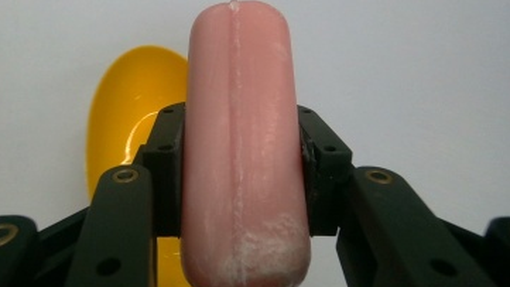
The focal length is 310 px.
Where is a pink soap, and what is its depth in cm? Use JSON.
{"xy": [245, 224], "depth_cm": 7.5}
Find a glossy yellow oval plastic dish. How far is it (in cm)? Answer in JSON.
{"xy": [143, 82], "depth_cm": 17.2}
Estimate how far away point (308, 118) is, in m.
0.100
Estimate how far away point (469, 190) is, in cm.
21.6
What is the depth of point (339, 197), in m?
0.081
